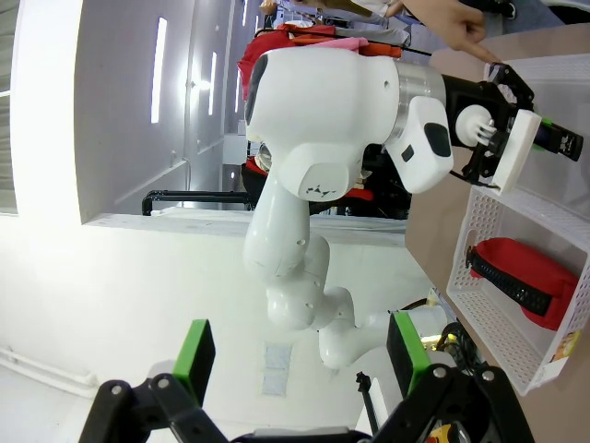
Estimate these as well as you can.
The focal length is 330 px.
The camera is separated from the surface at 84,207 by 191cm.
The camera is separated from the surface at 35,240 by 190cm.
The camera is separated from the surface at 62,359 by 229cm.
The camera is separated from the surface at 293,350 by 224cm.
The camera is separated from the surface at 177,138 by 361cm.
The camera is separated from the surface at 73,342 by 221cm.
